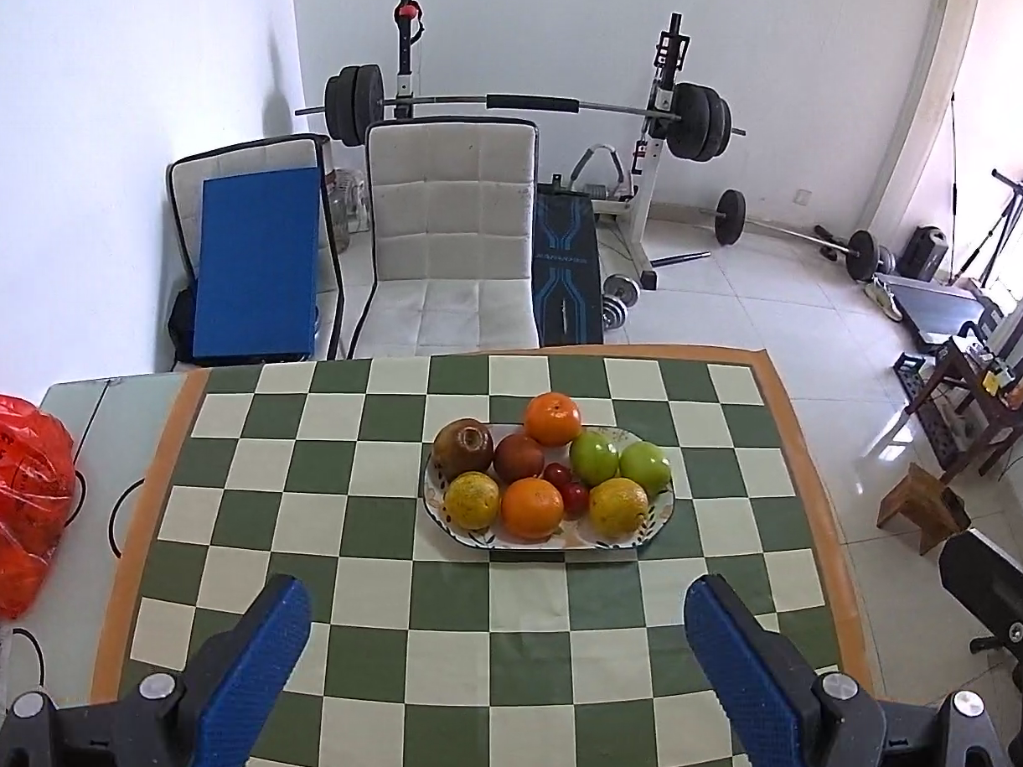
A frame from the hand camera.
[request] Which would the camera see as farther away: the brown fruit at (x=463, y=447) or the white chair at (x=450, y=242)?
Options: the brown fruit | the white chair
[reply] the white chair
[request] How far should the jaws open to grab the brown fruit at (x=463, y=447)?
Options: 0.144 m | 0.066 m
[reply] 0.066 m
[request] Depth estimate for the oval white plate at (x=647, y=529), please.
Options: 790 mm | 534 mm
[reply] 534 mm
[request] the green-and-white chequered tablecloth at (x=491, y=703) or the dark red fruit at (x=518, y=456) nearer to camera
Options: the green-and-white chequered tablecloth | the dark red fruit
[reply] the green-and-white chequered tablecloth
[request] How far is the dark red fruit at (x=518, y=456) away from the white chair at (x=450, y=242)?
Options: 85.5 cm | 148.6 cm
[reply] 85.5 cm
